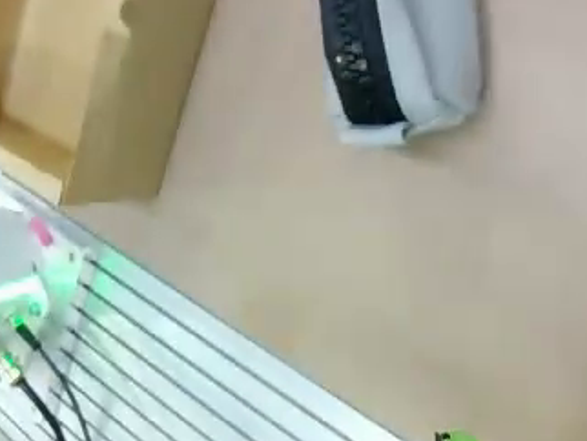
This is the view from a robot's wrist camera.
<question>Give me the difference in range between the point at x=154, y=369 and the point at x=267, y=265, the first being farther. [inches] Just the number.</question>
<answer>9.3</answer>
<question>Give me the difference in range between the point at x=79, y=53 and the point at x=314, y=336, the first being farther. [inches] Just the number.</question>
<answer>2.9</answer>
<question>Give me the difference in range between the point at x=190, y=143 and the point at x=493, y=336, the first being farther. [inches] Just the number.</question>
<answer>3.3</answer>
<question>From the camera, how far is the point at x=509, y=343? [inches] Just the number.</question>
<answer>13.1</answer>
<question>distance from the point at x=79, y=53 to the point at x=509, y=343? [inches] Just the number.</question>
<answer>13.9</answer>
